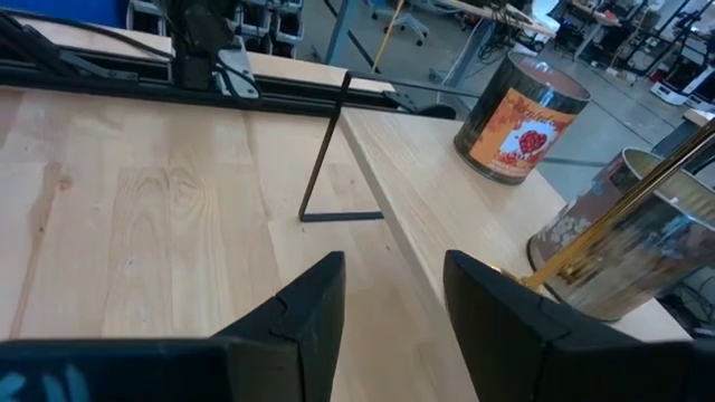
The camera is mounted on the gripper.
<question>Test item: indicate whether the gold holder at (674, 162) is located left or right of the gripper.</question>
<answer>I'm going with right.</answer>
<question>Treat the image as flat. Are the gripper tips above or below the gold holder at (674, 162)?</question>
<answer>In the image, the gripper tips are below the gold holder at (674, 162).</answer>
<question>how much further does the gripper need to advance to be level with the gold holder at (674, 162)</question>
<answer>The gold holder at (674, 162): 0.044 metres.</answer>
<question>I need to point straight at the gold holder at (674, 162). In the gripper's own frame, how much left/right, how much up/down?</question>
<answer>You'd move 0.115 metres right and 0.021 metres up.</answer>
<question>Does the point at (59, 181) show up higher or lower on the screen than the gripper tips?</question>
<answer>In the image, the point at (59, 181) appears higher than the gripper tips.</answer>
